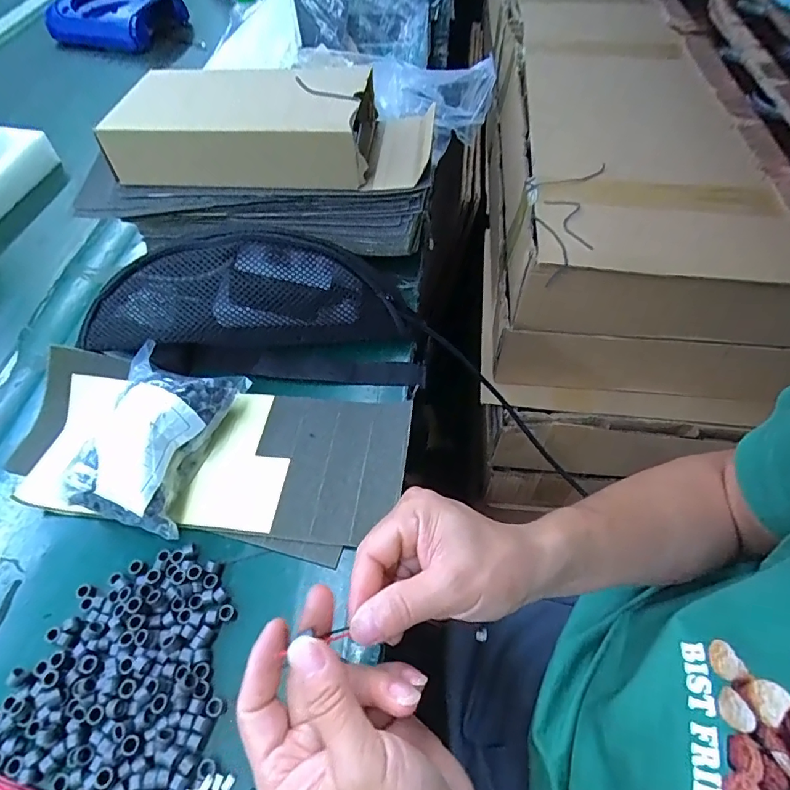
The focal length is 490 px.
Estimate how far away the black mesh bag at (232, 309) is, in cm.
42.8
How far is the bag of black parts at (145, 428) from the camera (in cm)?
38.6
